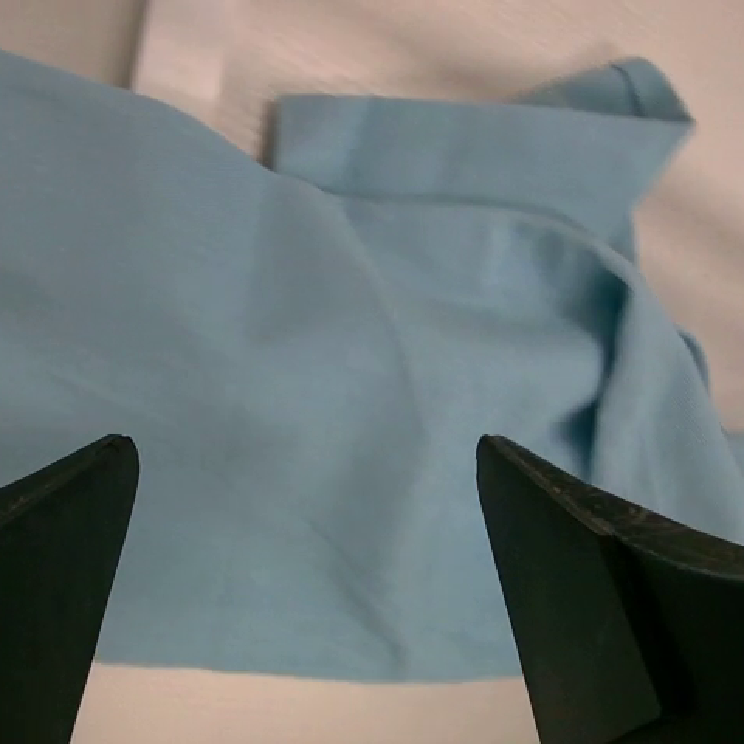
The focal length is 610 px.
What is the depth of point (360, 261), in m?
0.239
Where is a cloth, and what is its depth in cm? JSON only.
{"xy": [67, 267], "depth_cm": 22.6}
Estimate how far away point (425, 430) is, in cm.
23.7
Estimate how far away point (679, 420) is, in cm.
27.8
